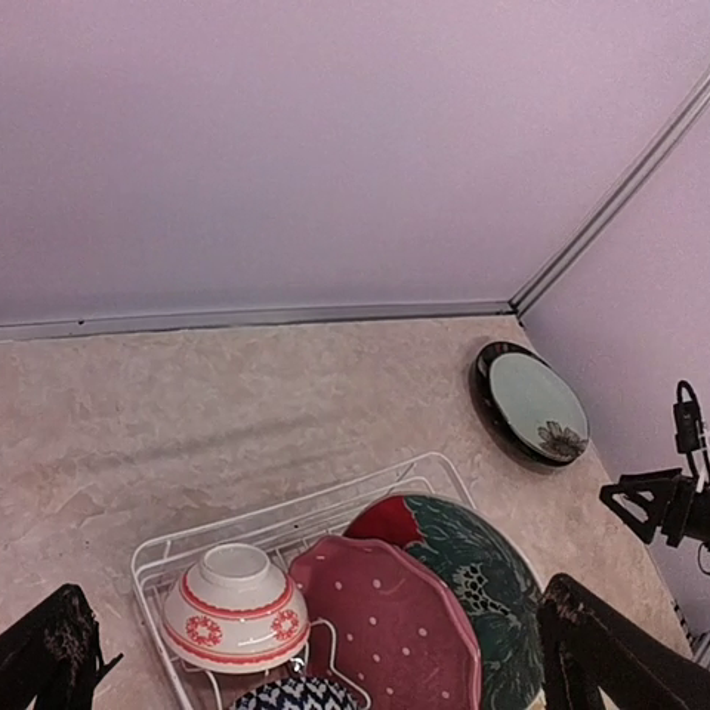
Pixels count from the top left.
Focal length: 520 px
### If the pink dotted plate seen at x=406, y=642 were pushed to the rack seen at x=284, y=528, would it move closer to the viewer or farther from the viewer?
farther

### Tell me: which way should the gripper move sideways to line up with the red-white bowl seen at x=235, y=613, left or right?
left

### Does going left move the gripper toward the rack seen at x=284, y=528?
yes

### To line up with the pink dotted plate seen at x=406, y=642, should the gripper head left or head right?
right

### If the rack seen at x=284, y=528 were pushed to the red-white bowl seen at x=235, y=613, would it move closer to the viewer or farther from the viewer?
closer

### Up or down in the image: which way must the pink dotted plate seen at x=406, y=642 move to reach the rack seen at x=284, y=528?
up

